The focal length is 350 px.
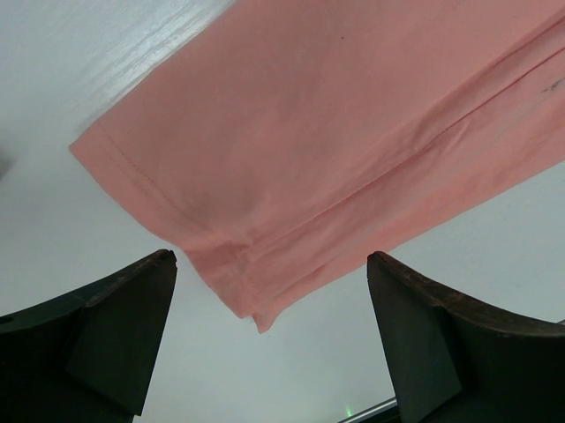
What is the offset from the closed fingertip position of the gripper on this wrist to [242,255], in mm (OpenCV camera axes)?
(-23, 10, 82)

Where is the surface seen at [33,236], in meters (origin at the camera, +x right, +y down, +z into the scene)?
(-0.165, 0.013, 0.224)

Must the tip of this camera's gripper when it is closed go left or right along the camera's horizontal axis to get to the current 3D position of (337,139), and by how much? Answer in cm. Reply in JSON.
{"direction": "right", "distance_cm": 3.7}

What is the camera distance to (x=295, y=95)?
0.620ft

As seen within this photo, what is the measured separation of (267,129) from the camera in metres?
0.20

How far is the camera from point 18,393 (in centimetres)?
6.4

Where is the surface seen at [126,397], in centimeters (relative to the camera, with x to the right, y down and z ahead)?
(-4.8, 5.5, 10.3)

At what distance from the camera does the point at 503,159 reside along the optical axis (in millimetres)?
222

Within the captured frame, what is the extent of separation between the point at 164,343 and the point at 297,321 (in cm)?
11.4

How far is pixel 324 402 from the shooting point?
358 millimetres

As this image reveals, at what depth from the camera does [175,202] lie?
8.22 inches

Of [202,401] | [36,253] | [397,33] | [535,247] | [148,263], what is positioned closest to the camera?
[148,263]

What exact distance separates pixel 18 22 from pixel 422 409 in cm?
23.2

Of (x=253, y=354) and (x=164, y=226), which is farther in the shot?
(x=253, y=354)

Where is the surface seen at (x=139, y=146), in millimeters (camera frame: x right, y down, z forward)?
(-82, -39, 192)

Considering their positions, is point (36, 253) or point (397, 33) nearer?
point (397, 33)

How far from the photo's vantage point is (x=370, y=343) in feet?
1.03

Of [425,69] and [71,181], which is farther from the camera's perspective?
[71,181]

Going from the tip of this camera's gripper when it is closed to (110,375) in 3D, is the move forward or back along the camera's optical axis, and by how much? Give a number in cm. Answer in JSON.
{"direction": "back", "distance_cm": 5.5}

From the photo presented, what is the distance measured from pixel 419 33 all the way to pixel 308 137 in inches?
3.05

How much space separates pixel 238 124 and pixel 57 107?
0.322ft

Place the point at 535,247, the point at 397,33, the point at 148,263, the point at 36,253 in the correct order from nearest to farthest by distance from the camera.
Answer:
the point at 148,263 → the point at 397,33 → the point at 36,253 → the point at 535,247

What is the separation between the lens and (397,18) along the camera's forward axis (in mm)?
172

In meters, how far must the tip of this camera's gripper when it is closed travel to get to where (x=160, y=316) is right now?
0.05

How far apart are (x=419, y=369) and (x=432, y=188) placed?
0.511 ft

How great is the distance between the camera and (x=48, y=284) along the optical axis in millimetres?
244

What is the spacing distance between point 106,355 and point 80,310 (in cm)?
1.7
